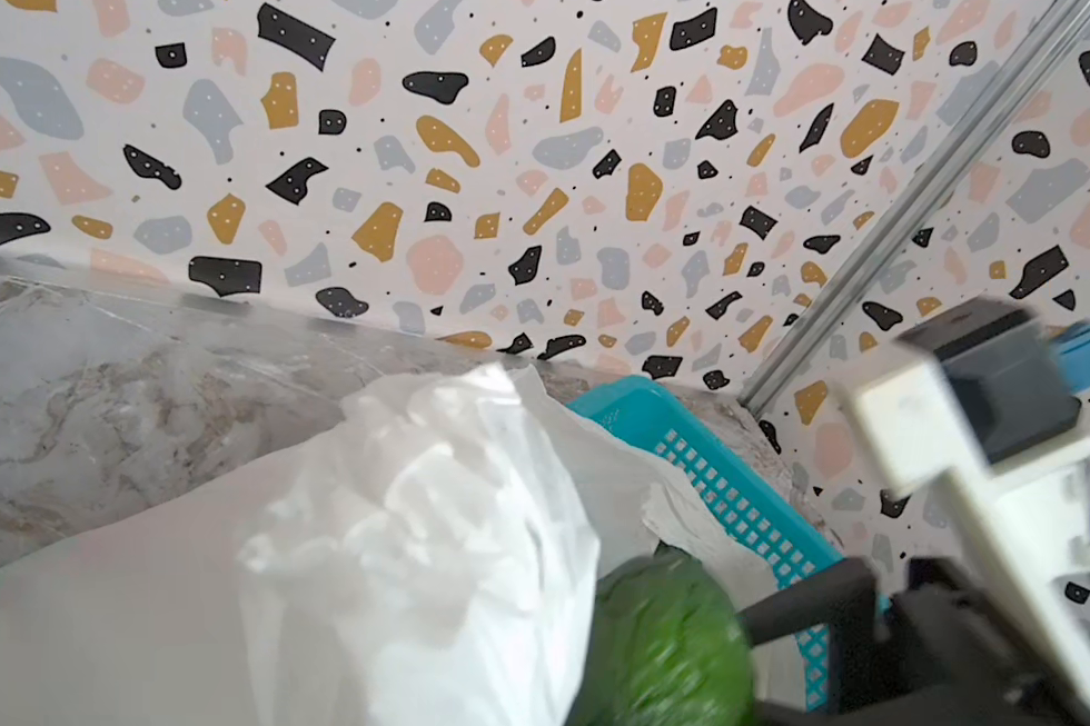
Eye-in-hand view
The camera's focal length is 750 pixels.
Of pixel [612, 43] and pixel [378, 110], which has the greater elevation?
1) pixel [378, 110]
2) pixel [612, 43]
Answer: 2) pixel [612, 43]
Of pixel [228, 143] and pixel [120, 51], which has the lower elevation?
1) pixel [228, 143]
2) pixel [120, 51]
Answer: 1) pixel [228, 143]
